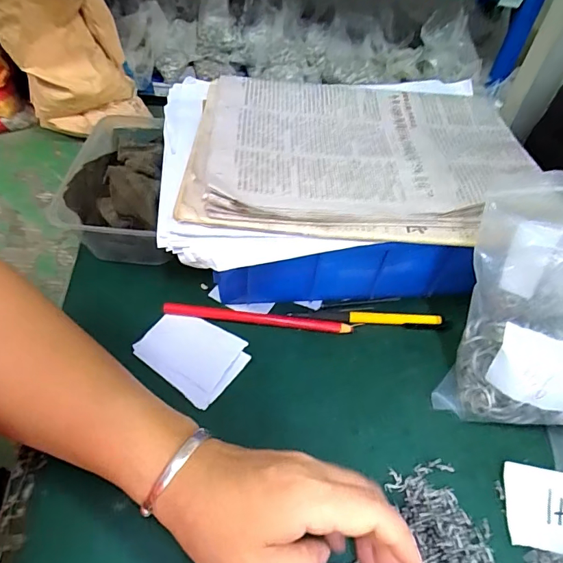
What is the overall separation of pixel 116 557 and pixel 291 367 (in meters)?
0.166

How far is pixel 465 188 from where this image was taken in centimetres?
34.3

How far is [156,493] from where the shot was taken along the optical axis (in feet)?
0.732

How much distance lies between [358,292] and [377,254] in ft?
0.181

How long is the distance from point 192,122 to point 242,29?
1.523 m

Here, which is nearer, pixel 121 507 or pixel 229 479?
pixel 229 479

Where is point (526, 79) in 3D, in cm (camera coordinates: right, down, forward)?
(23.3, -19.3, 41.5)

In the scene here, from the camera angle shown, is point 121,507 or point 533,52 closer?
point 121,507

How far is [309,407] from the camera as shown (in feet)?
1.074

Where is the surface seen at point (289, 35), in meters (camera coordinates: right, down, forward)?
(0.031, -0.958, 1.695)

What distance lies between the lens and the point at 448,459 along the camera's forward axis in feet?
1.017

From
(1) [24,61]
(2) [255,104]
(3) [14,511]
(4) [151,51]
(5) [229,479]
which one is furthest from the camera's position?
(4) [151,51]

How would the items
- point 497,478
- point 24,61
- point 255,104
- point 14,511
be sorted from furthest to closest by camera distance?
point 24,61 → point 255,104 → point 497,478 → point 14,511

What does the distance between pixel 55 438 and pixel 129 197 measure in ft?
0.623

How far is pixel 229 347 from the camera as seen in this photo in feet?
1.148

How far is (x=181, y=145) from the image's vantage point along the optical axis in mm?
363

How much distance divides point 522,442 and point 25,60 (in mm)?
1799

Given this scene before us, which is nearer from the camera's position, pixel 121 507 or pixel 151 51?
pixel 121 507

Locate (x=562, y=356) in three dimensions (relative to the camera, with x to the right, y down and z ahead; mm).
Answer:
(187, 50, 290)

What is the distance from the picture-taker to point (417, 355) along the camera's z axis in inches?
14.29

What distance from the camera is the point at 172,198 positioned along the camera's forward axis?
0.310m

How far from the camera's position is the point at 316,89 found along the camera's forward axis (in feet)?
1.354

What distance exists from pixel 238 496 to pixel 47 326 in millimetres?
145
